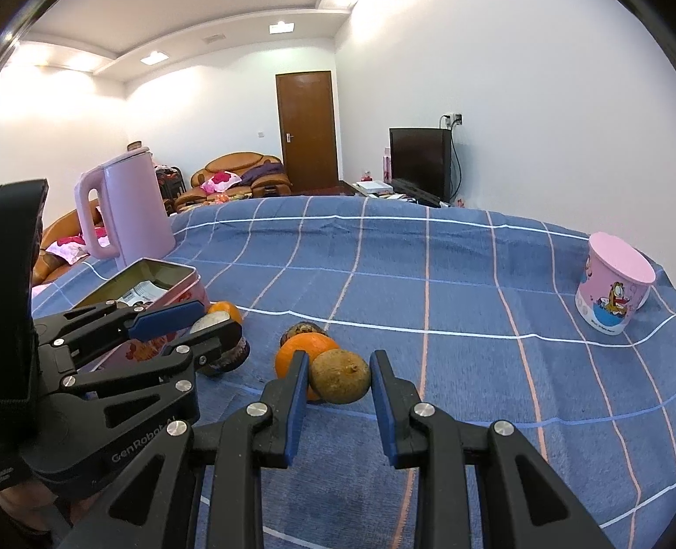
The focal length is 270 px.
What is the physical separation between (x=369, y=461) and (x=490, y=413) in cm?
8.7

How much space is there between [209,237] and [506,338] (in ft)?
1.519

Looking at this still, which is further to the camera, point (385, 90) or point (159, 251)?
point (385, 90)

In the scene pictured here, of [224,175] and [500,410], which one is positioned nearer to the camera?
[500,410]

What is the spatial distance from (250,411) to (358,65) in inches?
141.12

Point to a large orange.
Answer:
(289, 357)

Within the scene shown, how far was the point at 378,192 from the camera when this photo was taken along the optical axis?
6.610ft

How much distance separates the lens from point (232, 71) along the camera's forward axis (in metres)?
3.064

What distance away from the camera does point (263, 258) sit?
372 millimetres

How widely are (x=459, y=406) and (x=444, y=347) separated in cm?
6.0

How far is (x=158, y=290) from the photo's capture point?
0.312 metres

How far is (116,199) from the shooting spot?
0.331 metres

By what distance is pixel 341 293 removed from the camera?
0.286 metres

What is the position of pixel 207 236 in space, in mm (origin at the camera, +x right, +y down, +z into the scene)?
(-234, -71, 443)

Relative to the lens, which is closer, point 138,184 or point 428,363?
point 428,363

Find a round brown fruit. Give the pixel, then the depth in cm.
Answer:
(341, 378), 10.3 cm

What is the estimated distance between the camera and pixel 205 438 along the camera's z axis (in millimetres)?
61

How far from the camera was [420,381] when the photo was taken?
179 millimetres

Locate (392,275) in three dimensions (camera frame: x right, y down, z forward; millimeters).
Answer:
(65, 1, 312)
